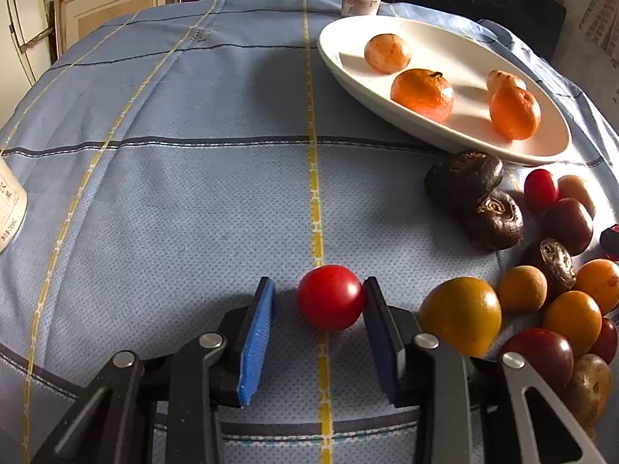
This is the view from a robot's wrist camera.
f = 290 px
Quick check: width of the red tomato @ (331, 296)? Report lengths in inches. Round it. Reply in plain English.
Maybe 1 inch.
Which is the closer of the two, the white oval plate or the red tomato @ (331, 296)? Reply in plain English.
Closer: the red tomato
